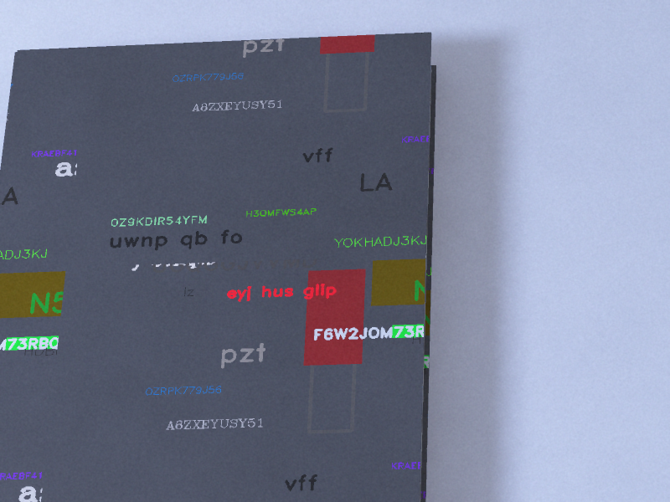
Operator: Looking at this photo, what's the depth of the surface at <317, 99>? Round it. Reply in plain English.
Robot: The surface at <317, 99> sits about 97cm away.
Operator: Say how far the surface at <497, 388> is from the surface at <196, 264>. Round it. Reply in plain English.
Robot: It comes to 10cm.
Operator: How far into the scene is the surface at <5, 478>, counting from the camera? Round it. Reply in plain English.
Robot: It's about 90cm away.
